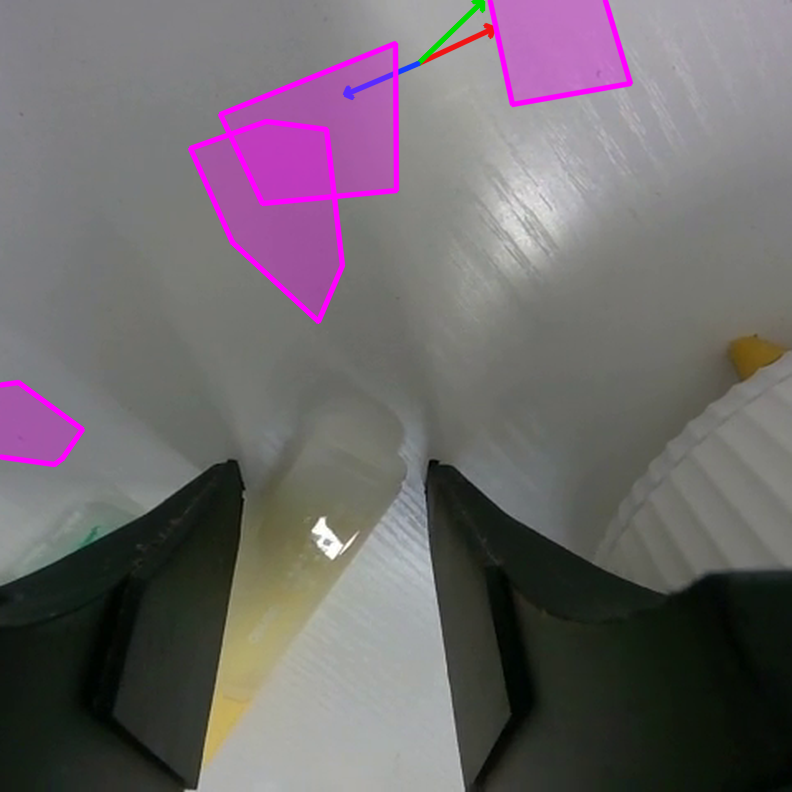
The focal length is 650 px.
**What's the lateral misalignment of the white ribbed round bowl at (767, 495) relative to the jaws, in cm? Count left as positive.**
-6.9

